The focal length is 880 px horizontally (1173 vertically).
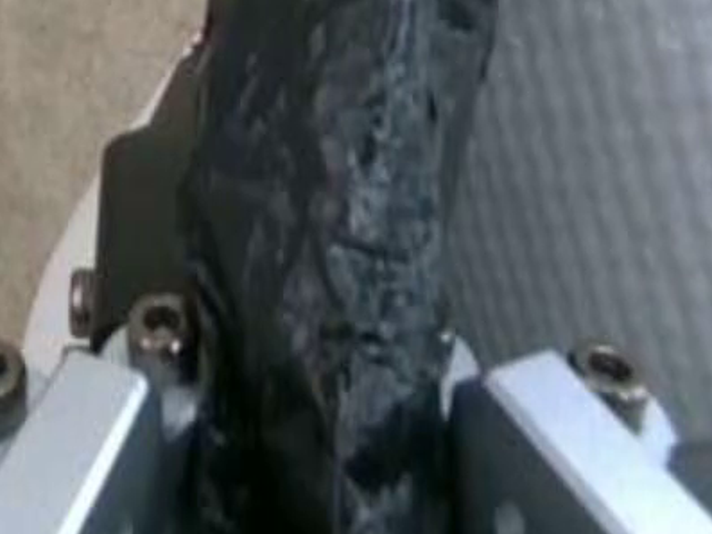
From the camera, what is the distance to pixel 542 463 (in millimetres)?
85

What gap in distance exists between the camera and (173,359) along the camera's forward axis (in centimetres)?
9.7

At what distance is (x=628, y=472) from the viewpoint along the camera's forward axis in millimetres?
83

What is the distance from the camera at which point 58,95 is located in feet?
1.975

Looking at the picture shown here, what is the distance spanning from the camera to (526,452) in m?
0.087
